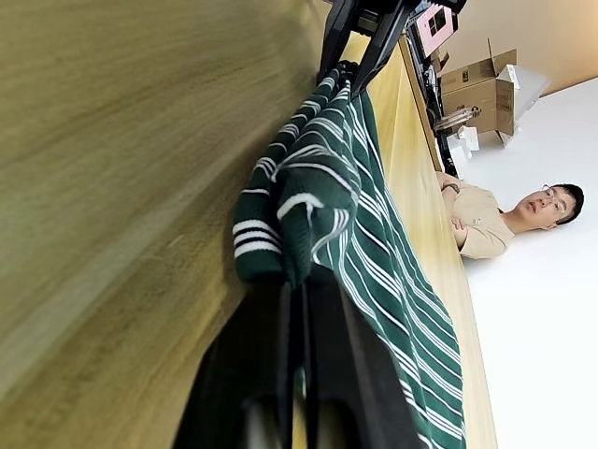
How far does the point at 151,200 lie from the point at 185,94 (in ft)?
0.148

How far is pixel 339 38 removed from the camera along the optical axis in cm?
20.4

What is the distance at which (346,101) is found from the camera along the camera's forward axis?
0.636 ft

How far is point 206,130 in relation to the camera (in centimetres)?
10.6

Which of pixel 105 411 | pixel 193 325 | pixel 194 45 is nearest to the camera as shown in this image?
pixel 105 411

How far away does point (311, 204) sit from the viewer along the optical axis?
0.093m

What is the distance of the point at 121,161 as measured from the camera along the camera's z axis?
0.077 meters

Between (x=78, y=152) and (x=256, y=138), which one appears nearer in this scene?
(x=78, y=152)

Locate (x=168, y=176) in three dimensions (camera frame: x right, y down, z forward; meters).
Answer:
(-0.040, -0.021, 0.088)

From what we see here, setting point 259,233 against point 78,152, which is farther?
point 259,233

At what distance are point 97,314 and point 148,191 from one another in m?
0.036

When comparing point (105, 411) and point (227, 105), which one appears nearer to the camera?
point (105, 411)

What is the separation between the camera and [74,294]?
0.062 meters

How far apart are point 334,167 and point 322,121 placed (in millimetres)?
57

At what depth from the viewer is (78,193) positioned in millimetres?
67

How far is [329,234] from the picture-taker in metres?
0.102

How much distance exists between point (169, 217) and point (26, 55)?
48mm

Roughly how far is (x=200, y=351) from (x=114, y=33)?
0.322 ft

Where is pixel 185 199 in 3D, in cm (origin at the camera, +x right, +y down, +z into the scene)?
(-3.6, -1.4, 9.1)

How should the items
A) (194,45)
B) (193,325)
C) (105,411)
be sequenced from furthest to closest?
(194,45) > (193,325) > (105,411)

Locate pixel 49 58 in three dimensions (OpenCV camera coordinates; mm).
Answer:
(-61, -46, 68)

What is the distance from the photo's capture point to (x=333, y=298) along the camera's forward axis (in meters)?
0.074
